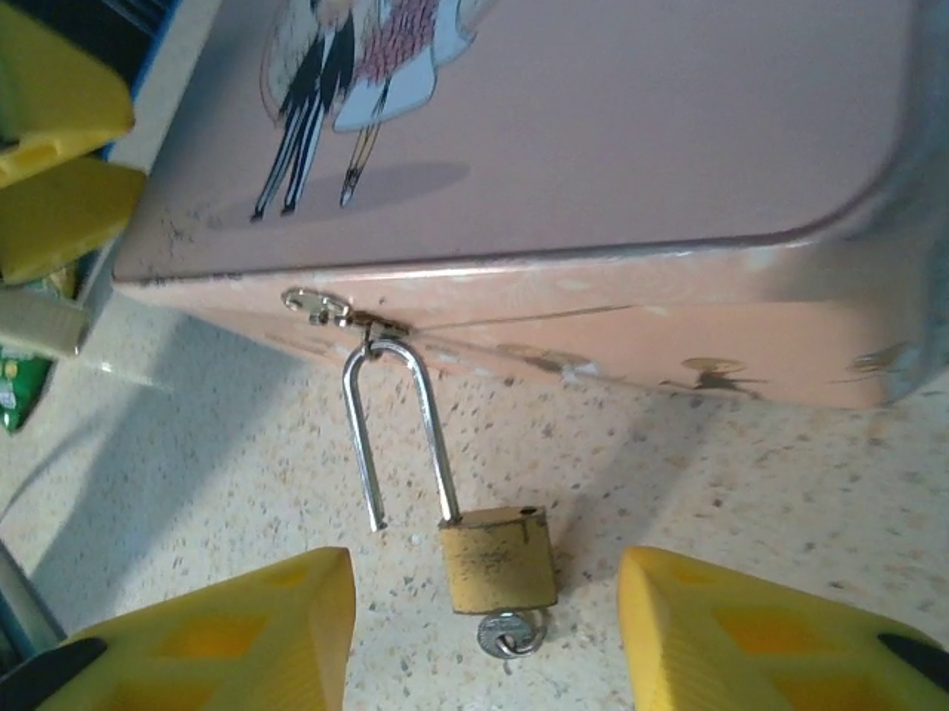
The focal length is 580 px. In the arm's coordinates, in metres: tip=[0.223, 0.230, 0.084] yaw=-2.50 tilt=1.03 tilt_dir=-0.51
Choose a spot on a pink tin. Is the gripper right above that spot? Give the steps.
Pink tin: pixel (668, 134)
Going straight down, the gripper lands at: (651, 596)
Offset right in the picture ≈ 0.042 m
Offset up in the picture ≈ 0.060 m
Picture right, in the arm's axes = (cos(yaw), sin(yaw)) = (cos(-2.50), sin(-2.50)) = (-0.801, -0.598)
Picture up, in the arm's axes = (-sin(yaw), cos(yaw)) = (0.598, -0.801)
Move = offset right × picture right + offset up × picture up = 0.042 × (-0.801, -0.598) + 0.060 × (0.598, -0.801) = (0.002, -0.073) m
Target = tip + move = (0.223, 0.230) + (0.002, -0.073) = (0.225, 0.157) m
Length of the move = √(0.002² + (-0.073)²) = 0.073 m
Lined up (within 0.02 m)? 0.073 ≥ 0.02, so no
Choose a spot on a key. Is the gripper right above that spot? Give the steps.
Key: pixel (512, 636)
Going straight down, the gripper lands at: (651, 596)
Offset right in the picture ≈ -0.041 m
Offset up in the picture ≈ -0.009 m
Picture right, in the arm's axes = (cos(yaw), sin(yaw)) = (cos(-2.50), sin(-2.50)) = (-0.801, -0.598)
Picture up, in the arm's axes = (-sin(yaw), cos(yaw)) = (0.598, -0.801)
Move = offset right × picture right + offset up × picture up = -0.041 × (-0.801, -0.598) + (-0.009) × (0.598, -0.801) = (0.027, 0.032) m
Target = tip + move = (0.223, 0.230) + (0.027, 0.032) = (0.250, 0.262) m
Length of the move = √(0.027² + 0.032²) = 0.042 m
Lined up (within 0.02 m)? 0.042 ≥ 0.02, so no
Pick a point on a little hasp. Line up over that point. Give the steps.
Little hasp: pixel (329, 310)
Going straight down, the gripper lands at: (651, 596)
Offset right in the picture ≈ -0.047 m
Offset up in the picture ≈ 0.065 m
Picture right, in the arm's axes = (cos(yaw), sin(yaw)) = (cos(-2.50), sin(-2.50)) = (-0.801, -0.598)
Picture up, in the arm's axes = (-sin(yaw), cos(yaw)) = (0.598, -0.801)
Move = offset right × picture right + offset up × picture up = -0.047 × (-0.801, -0.598) + 0.065 × (0.598, -0.801) = (0.077, -0.024) m
Target = tip + move = (0.223, 0.230) + (0.077, -0.024) = (0.300, 0.206) m
Length of the move = √(0.077² + (-0.024)²) = 0.081 m
Already lined up (within 0.02 m)? 0.081 ≥ 0.02, so no
